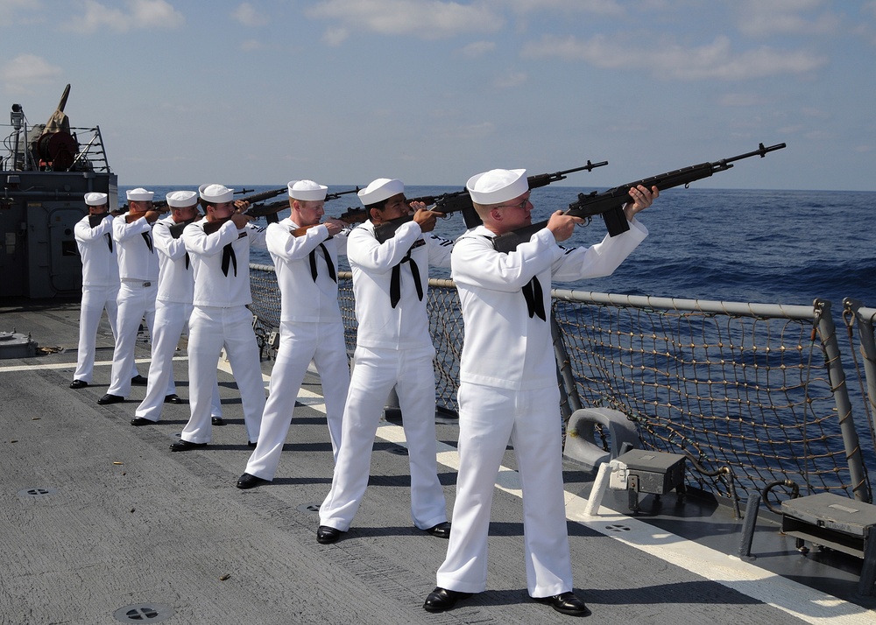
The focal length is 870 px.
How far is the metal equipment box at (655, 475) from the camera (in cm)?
486.3
